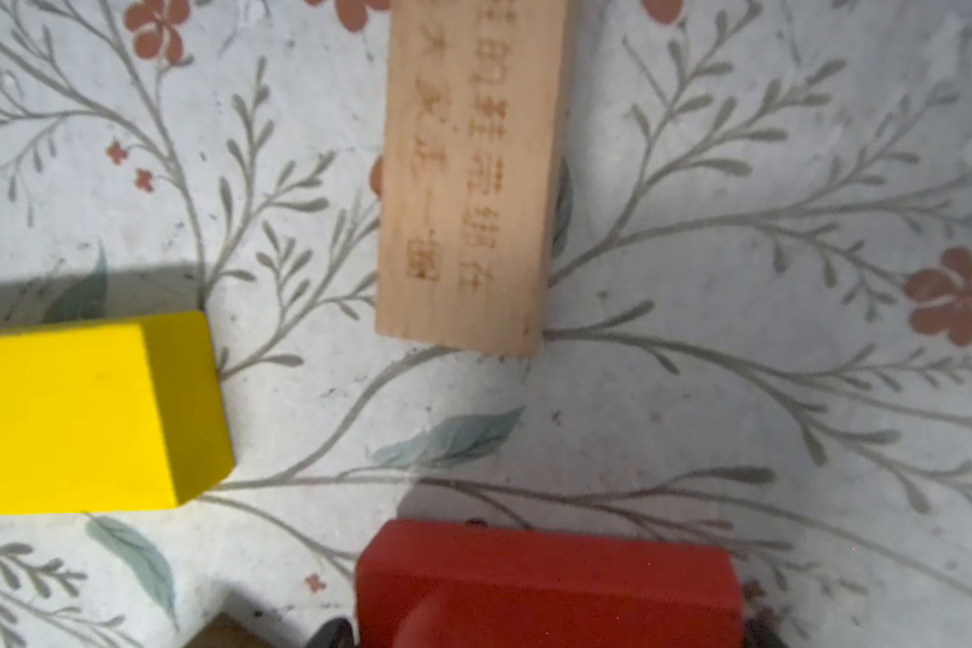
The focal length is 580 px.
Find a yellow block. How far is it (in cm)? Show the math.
Pixel: (60, 419)
Opposite edges: (32, 329), (49, 512)
Size in pixels = sqrt((49 - 32)^2 + (512 - 329)^2) = 184 px
Real size ≈ 3.0 cm
Distance from the camera = focal length * real size / size in pixels = 580 * 3.0 / 184 = 9.5 cm
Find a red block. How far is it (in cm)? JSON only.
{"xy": [533, 639], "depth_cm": 8.7}
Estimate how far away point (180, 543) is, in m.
0.114
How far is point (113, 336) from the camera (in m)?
0.092
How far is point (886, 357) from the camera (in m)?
0.091
